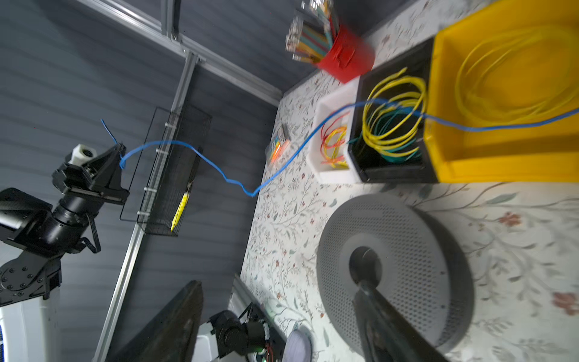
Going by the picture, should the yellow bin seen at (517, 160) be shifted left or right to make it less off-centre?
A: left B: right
A
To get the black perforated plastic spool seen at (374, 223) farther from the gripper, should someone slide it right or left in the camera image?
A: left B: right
B
